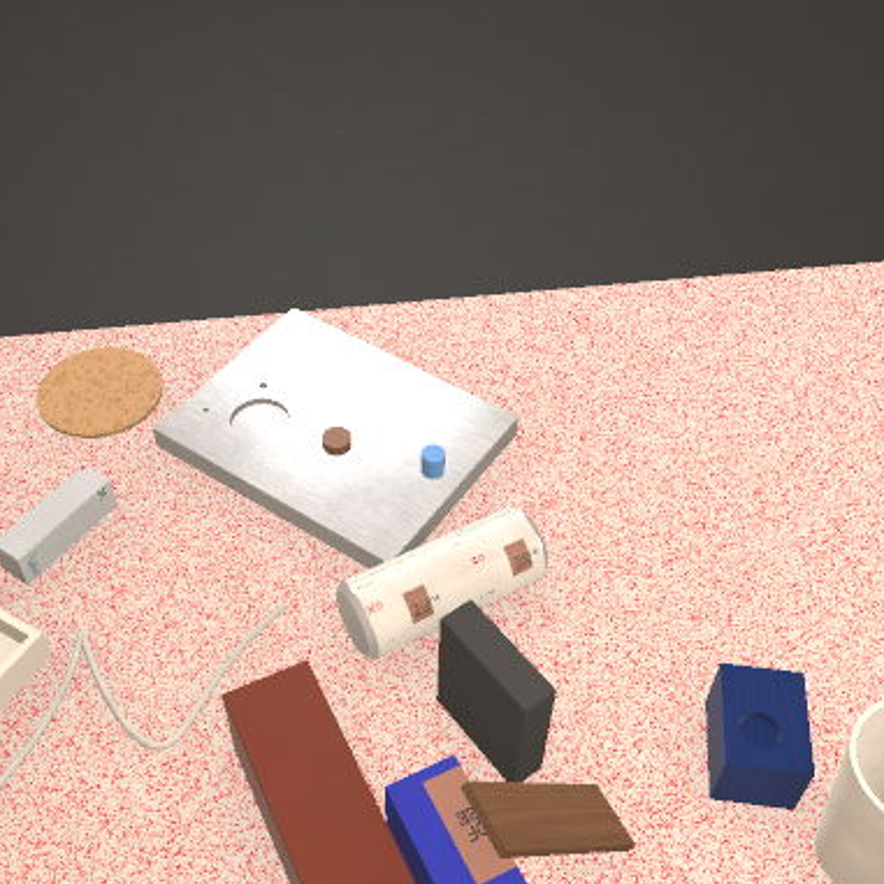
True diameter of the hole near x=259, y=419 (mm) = 44
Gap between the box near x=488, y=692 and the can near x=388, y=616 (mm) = 31
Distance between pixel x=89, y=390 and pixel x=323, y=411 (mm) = 190
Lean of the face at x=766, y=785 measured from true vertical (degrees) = 0
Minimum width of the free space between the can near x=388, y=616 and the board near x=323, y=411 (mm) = 8
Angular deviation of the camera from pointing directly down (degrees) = 42
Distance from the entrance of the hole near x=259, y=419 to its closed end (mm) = 6
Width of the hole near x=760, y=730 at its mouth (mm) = 24
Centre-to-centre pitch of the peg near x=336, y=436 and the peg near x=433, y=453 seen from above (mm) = 74
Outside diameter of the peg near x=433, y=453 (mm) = 17
